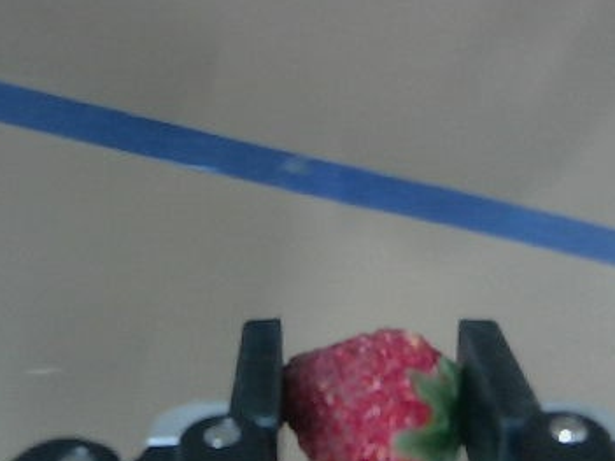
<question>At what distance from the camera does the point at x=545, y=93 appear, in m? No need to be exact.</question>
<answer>Approximately 0.19 m.</answer>
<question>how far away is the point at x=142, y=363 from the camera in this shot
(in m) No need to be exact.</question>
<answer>Approximately 0.22 m.</answer>
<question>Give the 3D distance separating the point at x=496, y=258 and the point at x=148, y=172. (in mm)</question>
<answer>Approximately 89 mm.</answer>
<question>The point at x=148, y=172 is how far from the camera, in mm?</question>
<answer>Approximately 192 mm.</answer>
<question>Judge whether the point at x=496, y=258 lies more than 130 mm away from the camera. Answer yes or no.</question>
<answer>Yes.</answer>
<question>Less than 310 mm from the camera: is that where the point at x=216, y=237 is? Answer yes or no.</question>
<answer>Yes.</answer>
